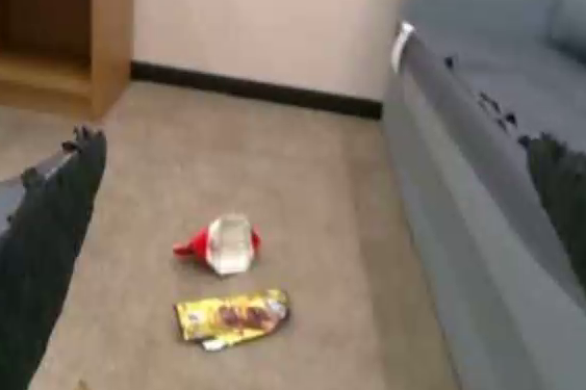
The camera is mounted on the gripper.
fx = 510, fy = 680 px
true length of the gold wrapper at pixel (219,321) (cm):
18.0
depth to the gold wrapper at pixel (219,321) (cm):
81.2
